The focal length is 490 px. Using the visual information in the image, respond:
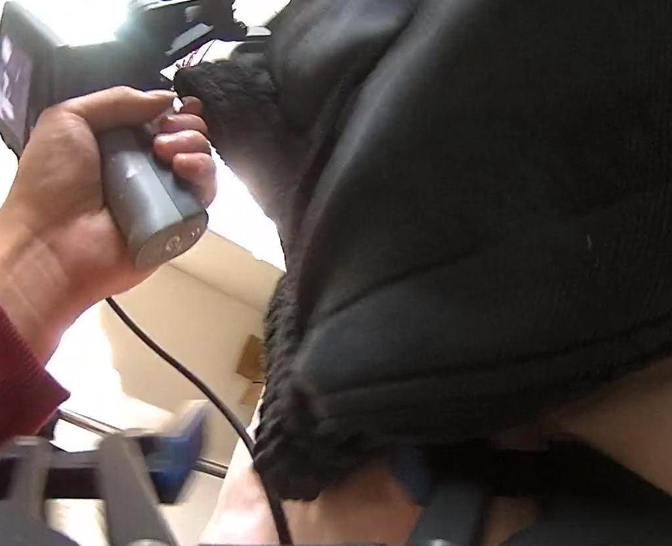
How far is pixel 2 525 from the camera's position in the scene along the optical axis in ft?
0.165

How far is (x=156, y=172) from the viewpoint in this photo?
247mm

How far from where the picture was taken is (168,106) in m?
0.265

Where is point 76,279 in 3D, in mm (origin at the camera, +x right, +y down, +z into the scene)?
(-133, 2, 229)

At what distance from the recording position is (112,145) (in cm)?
24.3

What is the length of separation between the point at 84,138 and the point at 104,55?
0.066 metres

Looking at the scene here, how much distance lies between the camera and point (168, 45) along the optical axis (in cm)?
30.3

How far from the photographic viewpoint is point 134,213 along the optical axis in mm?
235

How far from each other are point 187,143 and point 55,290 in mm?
106

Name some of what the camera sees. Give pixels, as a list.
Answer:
- black garment [548, 182]

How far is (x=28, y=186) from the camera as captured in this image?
216mm

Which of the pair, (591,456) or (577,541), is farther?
(591,456)

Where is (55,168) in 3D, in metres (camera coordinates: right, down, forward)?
(-0.142, -0.056, 0.219)

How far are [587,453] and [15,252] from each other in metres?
0.248

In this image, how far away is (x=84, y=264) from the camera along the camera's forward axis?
0.757 ft

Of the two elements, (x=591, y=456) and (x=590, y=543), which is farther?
(x=591, y=456)

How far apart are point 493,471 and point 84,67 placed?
0.939ft
